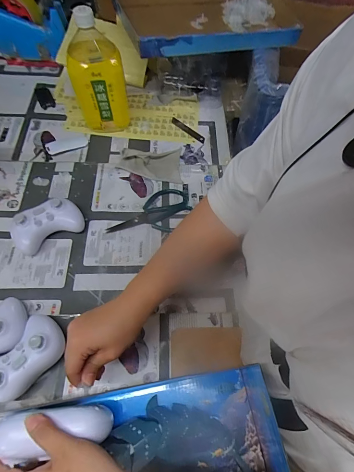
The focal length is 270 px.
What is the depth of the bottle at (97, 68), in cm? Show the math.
Edges: (83, 4), (106, 132)
Actual size ≈ 24.6 cm
Apparent size = √((106 − 83)² + (132 − 4)²) = 130 px
Depth = focal length × actual size / apparent size = 270 × 24.6 / 130 = 51.1 cm
